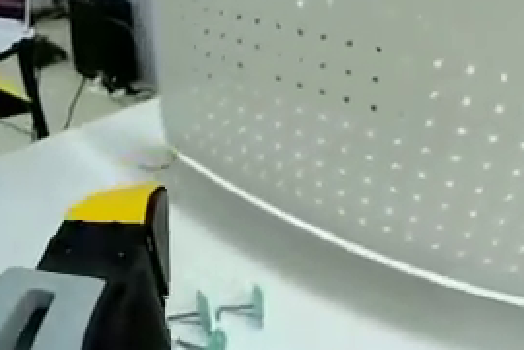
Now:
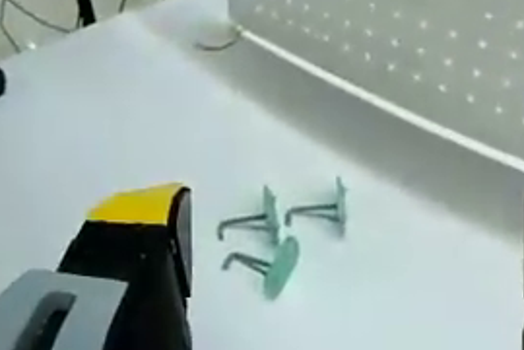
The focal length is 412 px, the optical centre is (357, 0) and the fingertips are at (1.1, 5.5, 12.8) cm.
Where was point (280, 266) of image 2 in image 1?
out of view
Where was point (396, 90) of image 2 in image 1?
[320, 204]
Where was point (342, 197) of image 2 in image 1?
[259, 298]
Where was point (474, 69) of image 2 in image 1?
[389, 186]
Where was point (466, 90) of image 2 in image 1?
[382, 204]
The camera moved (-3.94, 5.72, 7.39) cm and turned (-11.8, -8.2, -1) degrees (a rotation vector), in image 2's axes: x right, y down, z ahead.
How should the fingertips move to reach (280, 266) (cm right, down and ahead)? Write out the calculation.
In image 1: out of view, so can't triangulate
Estimated depth ≈ 20.8 cm
Right of the camera ≈ -4.7 cm
Down from the camera ≈ 16.0 cm
Offset = (right, down, depth) − fingertips = (-4.7, 16.0, 20.8) − (1.1, 5.5, 12.8) = (-5.8, 10.5, 8.0) cm
Between the fingers? no
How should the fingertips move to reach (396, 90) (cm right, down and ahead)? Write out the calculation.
In image 1: (320, 204)
Lens distortion: too large to triangulate
Estimated depth ≈ 36.9 cm
Right of the camera ≈ 3.6 cm
Down from the camera ≈ 8.2 cm
Offset = (right, down, depth) − fingertips = (3.6, 8.2, 36.9) − (1.1, 5.5, 12.8) = (2.5, 2.7, 24.1) cm
Between the fingers? no
